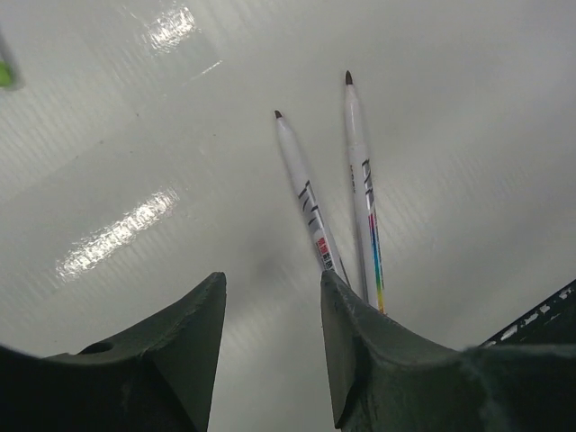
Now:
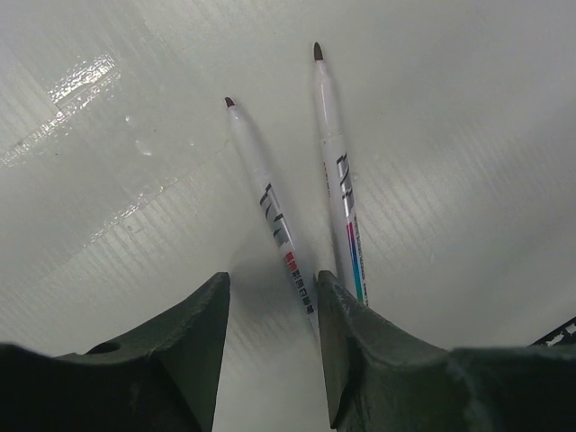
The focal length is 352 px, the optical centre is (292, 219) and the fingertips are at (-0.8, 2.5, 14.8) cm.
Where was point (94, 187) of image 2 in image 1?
[160, 181]
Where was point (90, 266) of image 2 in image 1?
[149, 249]
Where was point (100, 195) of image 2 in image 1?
[164, 188]
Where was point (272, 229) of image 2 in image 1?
[308, 218]
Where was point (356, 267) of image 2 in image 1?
[375, 251]
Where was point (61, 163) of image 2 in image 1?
[134, 159]
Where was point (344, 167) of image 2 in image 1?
[367, 170]
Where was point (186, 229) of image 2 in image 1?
[235, 216]
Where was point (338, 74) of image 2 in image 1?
[363, 95]
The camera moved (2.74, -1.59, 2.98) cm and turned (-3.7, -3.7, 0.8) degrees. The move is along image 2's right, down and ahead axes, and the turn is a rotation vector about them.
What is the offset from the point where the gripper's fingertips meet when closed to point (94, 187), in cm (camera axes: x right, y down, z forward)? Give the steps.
Same point in image 1: (160, 181)
Lens distortion: small
Corrected for the turn = (160, 181) rotated by (3.7, 3.7, -0.8) degrees = (184, 161)
Parallax in x = 184 − 94 = 90 px
Pixels from centre = 184 − 292 = -108 px
Depth = (focal length × move right − pixels from centre × move ahead) ÷ parallax = (352 × 2.74 − (-108) × 2.98) ÷ 90 = (964.48 − (-321.84)) ÷ 90 = 1286.32 ÷ 90 = 14.3 cm
Right of the camera = (x − centre x) × depth ÷ focal length = (94 − 292) × 14.3 ÷ 352 = -8.0 cm
Down from the camera = (y − centre y) × depth ÷ focal length = (187 − 219) × 14.3 ÷ 352 = -1.3 cm
Offset = (right, down, depth) − fingertips = (-8.0, -1.3, 14.3) − (-0.8, 2.5, 14.8) = (-7.2, -3.8, -0.5) cm
Is that point where the fingertips would close? no
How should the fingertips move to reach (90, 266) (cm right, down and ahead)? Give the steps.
Same point in image 1: (149, 249)
Lens distortion: small
Corrected for the turn = (149, 249) rotated by (3.7, 3.7, -0.8) degrees = (176, 228)
Parallax in x = 176 − 90 = 86 px
Pixels from centre = 176 − 292 = -116 px
Depth = (focal length × move right − pixels from centre × move ahead) ÷ parallax = (352 × 2.74 − (-116) × 2.98) ÷ 86 = (964.48 − (-345.68)) ÷ 86 = 1310.16 ÷ 86 = 15.2 cm
Right of the camera ≈ -8.9 cm
Down from the camera ≈ 2.1 cm
Offset = (right, down, depth) − fingertips = (-8.9, 2.1, 15.2) − (-0.8, 2.5, 14.8) = (-8.1, -0.4, 0.4) cm
Is that point where the fingertips would close? no
